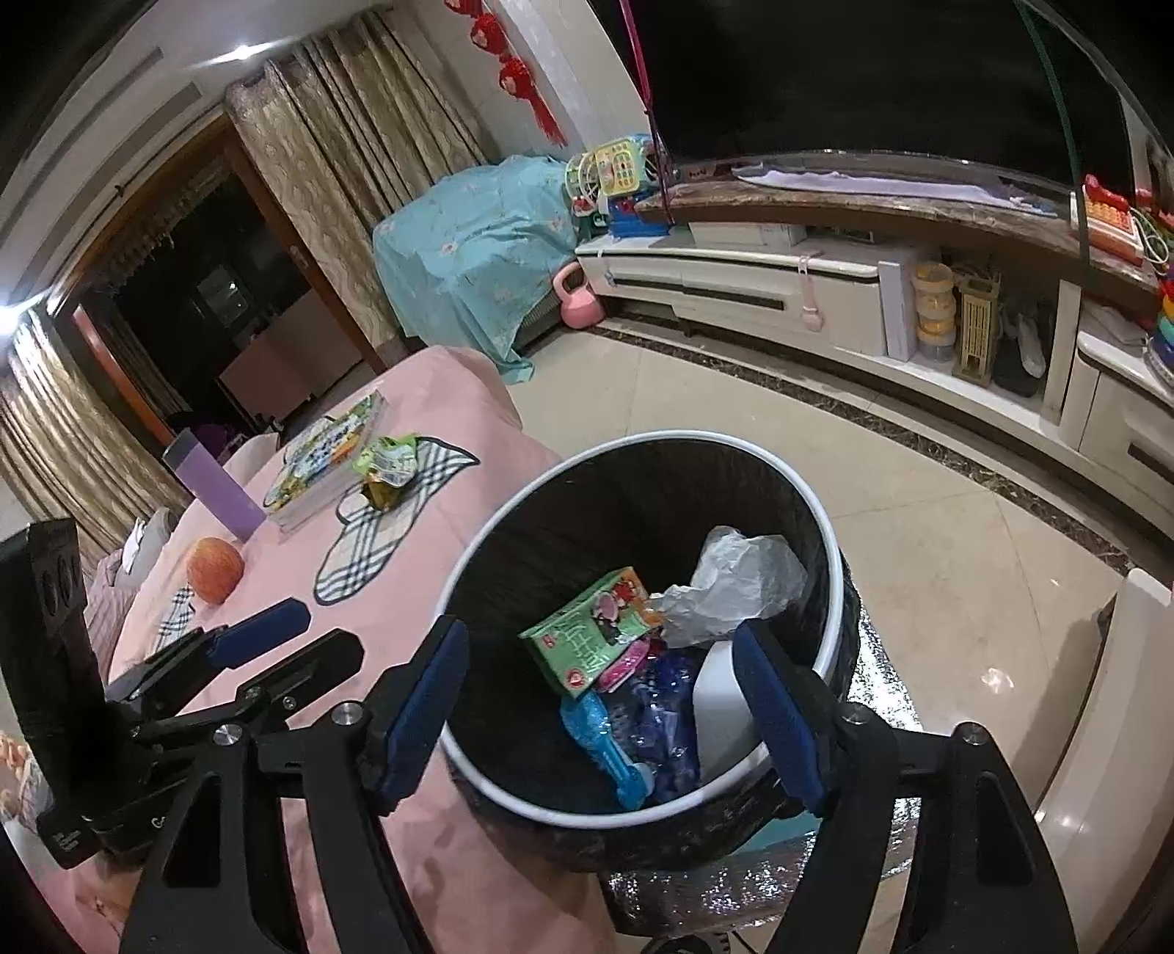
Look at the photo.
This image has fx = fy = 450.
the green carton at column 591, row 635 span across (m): 0.047
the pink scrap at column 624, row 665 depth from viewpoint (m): 0.260
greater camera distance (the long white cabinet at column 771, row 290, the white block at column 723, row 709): long white cabinet
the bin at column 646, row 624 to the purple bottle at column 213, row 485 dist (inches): 24.6
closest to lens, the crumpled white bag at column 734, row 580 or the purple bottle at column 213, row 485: crumpled white bag
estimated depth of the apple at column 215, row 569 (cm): 43.5
